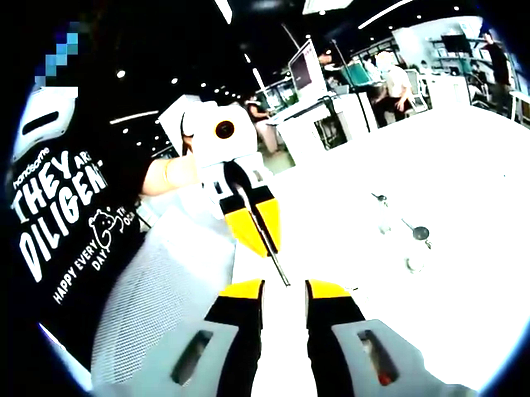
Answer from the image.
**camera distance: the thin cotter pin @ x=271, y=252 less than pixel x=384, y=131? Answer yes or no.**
yes

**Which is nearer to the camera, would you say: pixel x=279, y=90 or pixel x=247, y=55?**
pixel x=247, y=55

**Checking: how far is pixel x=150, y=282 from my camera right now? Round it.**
20cm

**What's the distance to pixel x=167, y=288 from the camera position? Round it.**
22cm

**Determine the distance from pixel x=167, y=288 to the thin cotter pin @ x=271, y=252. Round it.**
22cm

